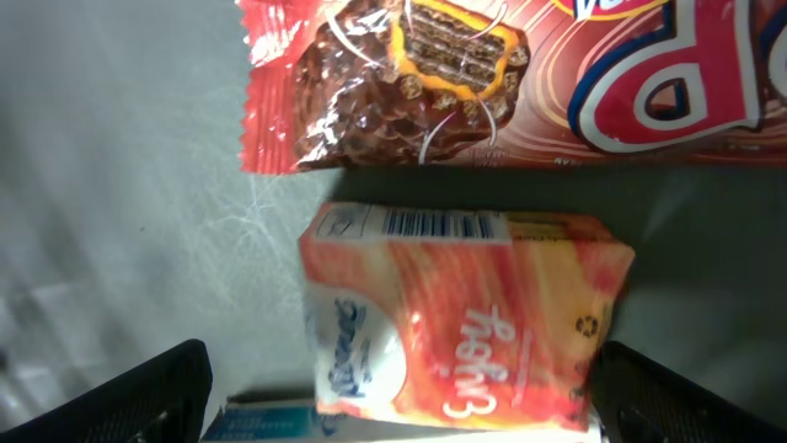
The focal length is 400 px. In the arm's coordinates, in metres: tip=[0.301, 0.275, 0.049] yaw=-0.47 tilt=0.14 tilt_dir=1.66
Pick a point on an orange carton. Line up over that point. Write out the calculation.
Orange carton: at (467, 326)
Where the gripper would land: (392, 363)
Error right in the image ≈ 0.017 m
Error up in the image ≈ 0.012 m
Image right, in the arm's axes = (cos(yaw), sin(yaw)) = (cos(-0.47), sin(-0.47)) = (0.892, -0.453)
Image up, in the arm's axes = (-sin(yaw), cos(yaw)) = (0.453, 0.892)
Move = error right · image right + error up · image up = 0.017 · (0.892, -0.453) + 0.012 · (0.453, 0.892) = (0.021, 0.003) m
Target = tip + move = (0.301, 0.275) + (0.021, 0.003) = (0.322, 0.278) m
Distance to move = √(0.021² + 0.003²) = 0.021 m
Already lined up (within 0.02 m)? 0.021 ≥ 0.02, so no
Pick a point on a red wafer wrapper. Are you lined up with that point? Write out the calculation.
Red wafer wrapper: at (517, 74)
Where the gripper would land: (392, 363)
Error right in the image ≈ 0.026 m
Error up in the image ≈ 0.065 m
Image right, in the arm's axes = (cos(yaw), sin(yaw)) = (cos(-0.47), sin(-0.47)) = (0.892, -0.453)
Image up, in the arm's axes = (-sin(yaw), cos(yaw)) = (0.453, 0.892)
Move = error right · image right + error up · image up = 0.026 · (0.892, -0.453) + 0.065 · (0.453, 0.892) = (0.053, 0.046) m
Target = tip + move = (0.301, 0.275) + (0.053, 0.046) = (0.354, 0.321) m
Distance to move = √(0.053² + 0.046²) = 0.070 m
Lined up (within 0.02 m)? 0.070 ≥ 0.02, so no
